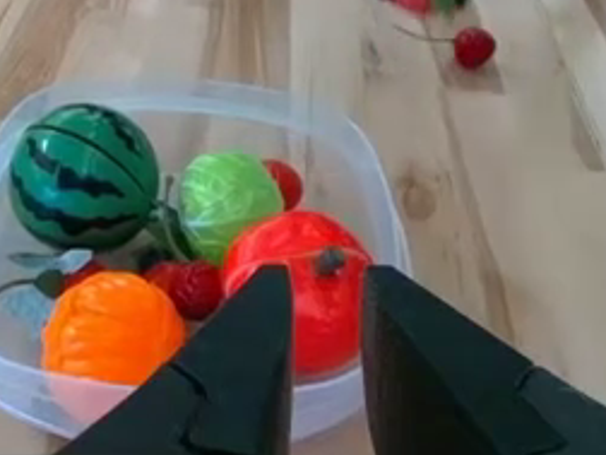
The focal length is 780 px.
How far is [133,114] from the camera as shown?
0.410 m

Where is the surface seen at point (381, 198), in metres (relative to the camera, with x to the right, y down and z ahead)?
(0.037, -0.015, 0.379)

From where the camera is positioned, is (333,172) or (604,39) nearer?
(333,172)

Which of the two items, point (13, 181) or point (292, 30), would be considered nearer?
point (13, 181)

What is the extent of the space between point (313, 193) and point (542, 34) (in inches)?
9.84

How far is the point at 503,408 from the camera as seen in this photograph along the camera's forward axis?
0.226 ft

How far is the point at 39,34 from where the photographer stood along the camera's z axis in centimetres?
46.0

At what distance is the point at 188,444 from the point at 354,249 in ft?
0.715

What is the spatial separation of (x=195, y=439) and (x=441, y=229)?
337mm

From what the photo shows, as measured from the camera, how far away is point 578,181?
1.414 ft

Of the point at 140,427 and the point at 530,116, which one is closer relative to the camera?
the point at 140,427

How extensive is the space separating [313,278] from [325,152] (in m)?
0.158

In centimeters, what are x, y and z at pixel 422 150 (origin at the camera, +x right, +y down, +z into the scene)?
(6.5, -4.3, 43.2)

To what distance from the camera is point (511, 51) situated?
51.9 cm

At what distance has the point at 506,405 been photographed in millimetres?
69

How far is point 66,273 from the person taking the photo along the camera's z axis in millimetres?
312

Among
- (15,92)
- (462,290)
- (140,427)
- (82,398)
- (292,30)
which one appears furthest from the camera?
(292,30)

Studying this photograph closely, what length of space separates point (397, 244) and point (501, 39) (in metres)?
0.245

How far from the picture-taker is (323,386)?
0.266 m

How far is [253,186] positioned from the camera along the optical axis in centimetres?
31.2

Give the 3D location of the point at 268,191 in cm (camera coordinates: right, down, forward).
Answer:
(-1.4, -1.5, 31.4)

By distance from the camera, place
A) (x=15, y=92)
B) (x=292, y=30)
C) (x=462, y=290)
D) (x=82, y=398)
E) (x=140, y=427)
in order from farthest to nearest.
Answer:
(x=292, y=30), (x=15, y=92), (x=462, y=290), (x=82, y=398), (x=140, y=427)

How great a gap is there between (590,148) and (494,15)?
14.6 cm
